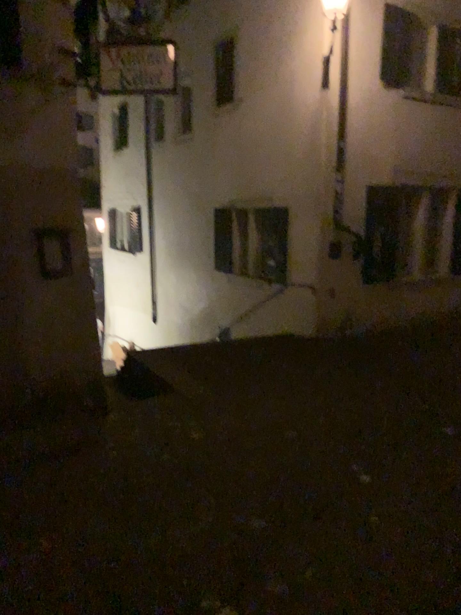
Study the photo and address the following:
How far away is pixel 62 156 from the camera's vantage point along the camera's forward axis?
14.8 ft

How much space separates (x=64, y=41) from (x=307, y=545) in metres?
4.34

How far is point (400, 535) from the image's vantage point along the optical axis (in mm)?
3113

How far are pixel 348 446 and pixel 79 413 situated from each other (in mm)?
2554

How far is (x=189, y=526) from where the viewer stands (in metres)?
3.09

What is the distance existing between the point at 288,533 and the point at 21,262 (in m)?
2.93

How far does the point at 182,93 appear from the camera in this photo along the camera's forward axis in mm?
4637

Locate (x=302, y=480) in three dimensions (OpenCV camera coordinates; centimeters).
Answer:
(55, 135, 383)

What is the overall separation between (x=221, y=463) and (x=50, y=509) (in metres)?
1.38

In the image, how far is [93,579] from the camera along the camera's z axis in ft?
8.24

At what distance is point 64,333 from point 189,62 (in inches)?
108

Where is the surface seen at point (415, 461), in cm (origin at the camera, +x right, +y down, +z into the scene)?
(156, 135, 428)

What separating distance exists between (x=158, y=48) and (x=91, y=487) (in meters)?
3.63

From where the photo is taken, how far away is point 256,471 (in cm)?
394

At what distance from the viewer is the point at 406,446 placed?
15.0 feet

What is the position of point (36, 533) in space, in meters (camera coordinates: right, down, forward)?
(-1.07, 1.28, 2.81)

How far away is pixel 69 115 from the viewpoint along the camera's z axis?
14.9 feet

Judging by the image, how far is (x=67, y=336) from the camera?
465 centimetres
